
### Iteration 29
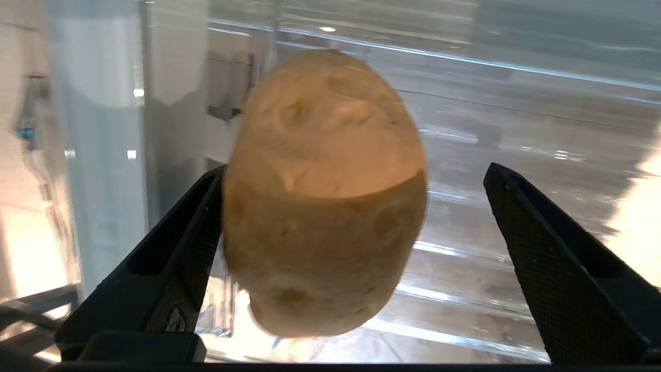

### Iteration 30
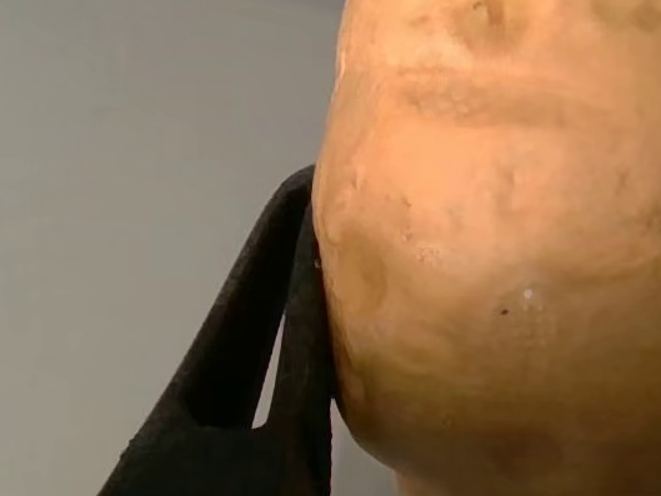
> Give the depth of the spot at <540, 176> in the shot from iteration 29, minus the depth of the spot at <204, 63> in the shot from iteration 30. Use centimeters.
-5.1 centimetres
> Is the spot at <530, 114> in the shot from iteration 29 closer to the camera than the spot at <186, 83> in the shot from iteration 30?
yes

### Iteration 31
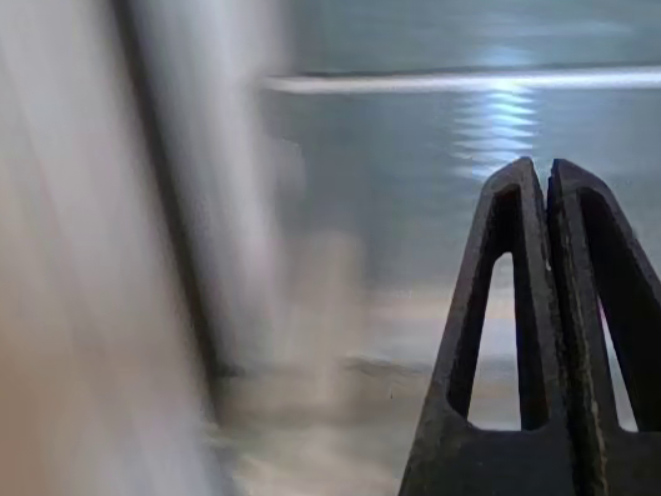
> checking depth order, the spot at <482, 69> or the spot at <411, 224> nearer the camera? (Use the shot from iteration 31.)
the spot at <482, 69>

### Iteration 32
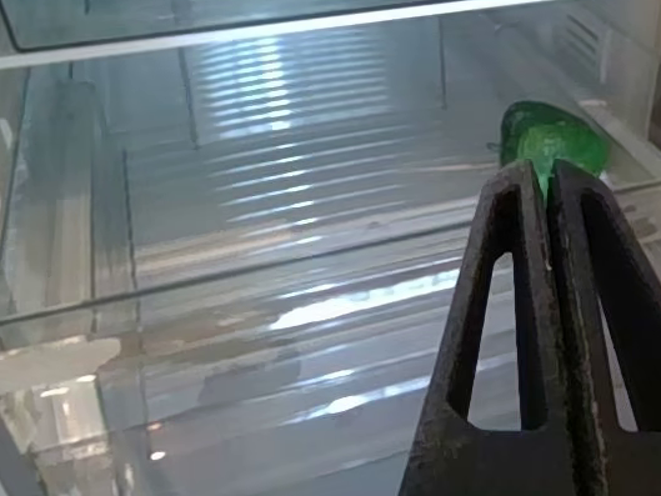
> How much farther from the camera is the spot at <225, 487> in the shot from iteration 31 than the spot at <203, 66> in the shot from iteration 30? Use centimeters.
36.9 centimetres
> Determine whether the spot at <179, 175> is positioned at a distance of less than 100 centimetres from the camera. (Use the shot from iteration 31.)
yes
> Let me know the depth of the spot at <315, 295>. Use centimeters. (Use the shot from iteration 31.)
56.2 centimetres
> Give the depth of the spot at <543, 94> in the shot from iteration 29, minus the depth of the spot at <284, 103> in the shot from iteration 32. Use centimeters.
-60.6 centimetres
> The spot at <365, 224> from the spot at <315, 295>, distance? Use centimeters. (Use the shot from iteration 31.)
6.0 centimetres
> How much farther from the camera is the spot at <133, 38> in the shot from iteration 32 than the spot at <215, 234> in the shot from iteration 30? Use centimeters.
39.1 centimetres
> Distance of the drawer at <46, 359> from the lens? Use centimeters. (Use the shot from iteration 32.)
36.1 centimetres
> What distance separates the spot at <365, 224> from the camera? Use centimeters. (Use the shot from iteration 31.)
57.1 centimetres
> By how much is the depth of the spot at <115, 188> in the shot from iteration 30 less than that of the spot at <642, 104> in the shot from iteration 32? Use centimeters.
43.6 centimetres
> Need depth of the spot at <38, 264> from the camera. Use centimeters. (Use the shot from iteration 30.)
16.8 centimetres
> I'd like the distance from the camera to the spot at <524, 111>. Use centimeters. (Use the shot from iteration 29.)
15.1 centimetres
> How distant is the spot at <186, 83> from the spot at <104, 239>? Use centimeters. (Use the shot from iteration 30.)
5.3 centimetres
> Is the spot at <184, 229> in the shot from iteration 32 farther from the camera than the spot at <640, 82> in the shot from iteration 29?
yes
